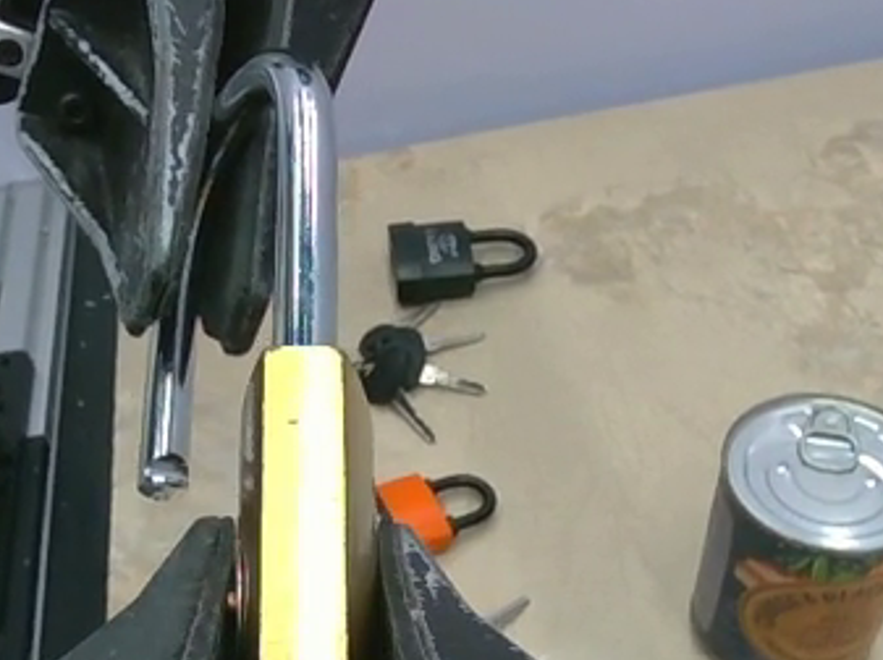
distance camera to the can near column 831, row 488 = 36.6 centimeters.
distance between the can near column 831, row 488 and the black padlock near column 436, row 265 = 29.0 centimeters.
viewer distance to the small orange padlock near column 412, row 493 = 50.0 centimeters.
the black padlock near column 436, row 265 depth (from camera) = 60.7 centimeters.
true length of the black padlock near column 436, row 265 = 8.8 centimeters.
